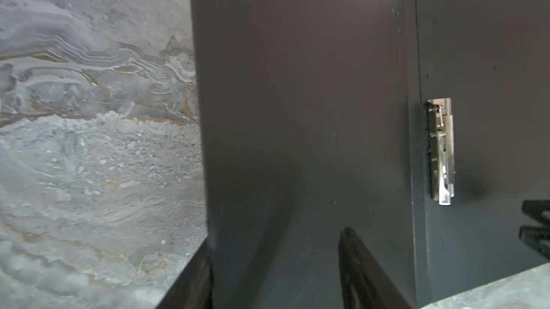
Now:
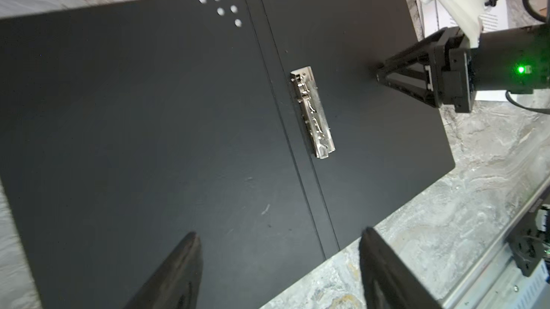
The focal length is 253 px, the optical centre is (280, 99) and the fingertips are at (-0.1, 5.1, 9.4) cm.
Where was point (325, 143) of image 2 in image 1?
[448, 189]
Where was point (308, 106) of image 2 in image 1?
[441, 142]
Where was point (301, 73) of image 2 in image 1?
[440, 104]
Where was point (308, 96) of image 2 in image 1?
[443, 132]
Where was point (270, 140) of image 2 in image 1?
[388, 166]
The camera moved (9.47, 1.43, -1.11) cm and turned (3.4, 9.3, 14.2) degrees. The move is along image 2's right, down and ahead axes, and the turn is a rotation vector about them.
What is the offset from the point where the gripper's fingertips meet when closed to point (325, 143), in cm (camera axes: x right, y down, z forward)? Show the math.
Match in image 1: (448, 189)
Lens distortion: small
Without the rotation = (448, 189) rotated by (-3.4, -9.3, -14.2) degrees = (413, 161)
Shift in x = 413 - 325 = 88 px
Pixels from centre = 413 - 280 = 133 px
Depth = (focal length · move right - pixels from centre · move ahead) / shift = (253 · 9.47 - 133 · (-1.11)) / 88 = (2395.91 - (-147.63)) / 88 = 2543.54 / 88 = 28.9 cm
Right of the camera ≈ 5.1 cm
Down from the camera ≈ 4.7 cm
Offset = (right, down, depth) - fingertips = (5.1, 4.7, 28.9) - (-0.1, 5.1, 9.4) = (5.2, -0.4, 19.5) cm
Between the fingers? no
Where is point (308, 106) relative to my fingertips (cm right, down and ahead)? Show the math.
Match in image 1: (441, 142)
Lens distortion: small
Without the rotation = (441, 142) rotated by (-3.4, -9.3, -14.2) degrees = (396, 120)
Shift in x = 396 - 308 = 88 px
Pixels from centre = 396 - 280 = 116 px
Depth = (focal length · move right - pixels from centre · move ahead) / shift = (253 · 9.47 - 116 · (-1.11)) / 88 = (2395.91 - (-128.76)) / 88 = 2524.67 / 88 = 28.7 cm
Right of the camera = (x - centre x) · depth / focal length = (308 - 280) · 28.7 / 253 = 3.2 cm
Down from the camera = (y - centre y) · depth / focal length = (106 - 99) · 28.7 / 253 = 0.8 cm
Offset = (right, down, depth) - fingertips = (3.2, 0.8, 28.7) - (-0.1, 5.1, 9.4) = (3.3, -4.3, 19.3) cm
Between the fingers? no
